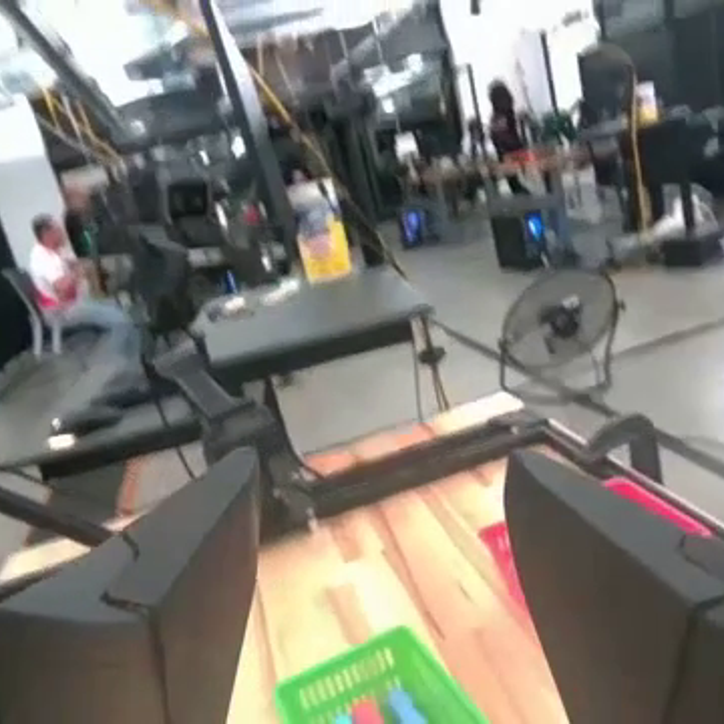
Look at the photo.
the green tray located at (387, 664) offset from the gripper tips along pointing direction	28 centimeters
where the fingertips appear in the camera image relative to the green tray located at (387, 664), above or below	above
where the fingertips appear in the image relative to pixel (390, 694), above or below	above
